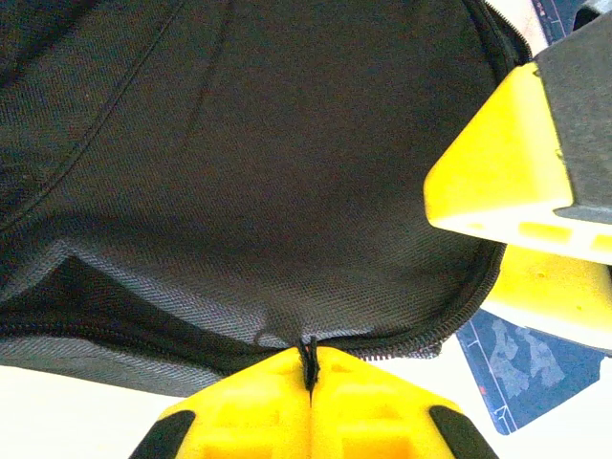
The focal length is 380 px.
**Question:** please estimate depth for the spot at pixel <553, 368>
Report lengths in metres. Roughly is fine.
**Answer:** 0.28 m

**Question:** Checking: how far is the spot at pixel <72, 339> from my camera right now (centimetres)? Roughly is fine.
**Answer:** 11 cm

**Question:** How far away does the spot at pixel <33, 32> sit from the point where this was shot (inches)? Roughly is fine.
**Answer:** 5 in

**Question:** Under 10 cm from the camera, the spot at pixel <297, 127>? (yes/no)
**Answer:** no

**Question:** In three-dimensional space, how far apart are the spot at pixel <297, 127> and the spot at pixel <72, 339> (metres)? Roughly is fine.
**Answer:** 0.12 m

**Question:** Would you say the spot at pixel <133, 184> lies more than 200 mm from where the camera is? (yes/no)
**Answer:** no

